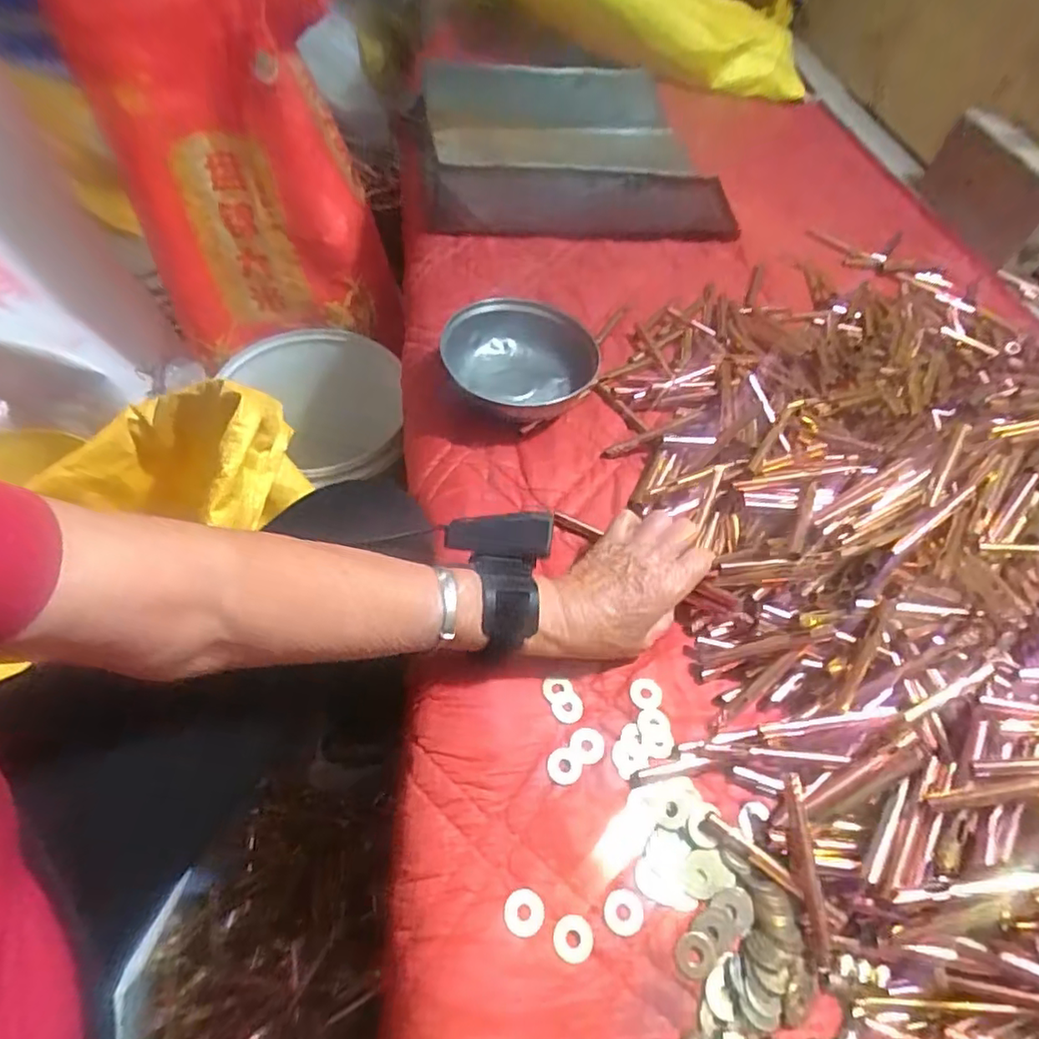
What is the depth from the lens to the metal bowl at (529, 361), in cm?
56.9
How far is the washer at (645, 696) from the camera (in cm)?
42.0
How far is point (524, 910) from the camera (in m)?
0.337
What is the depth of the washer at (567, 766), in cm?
38.5
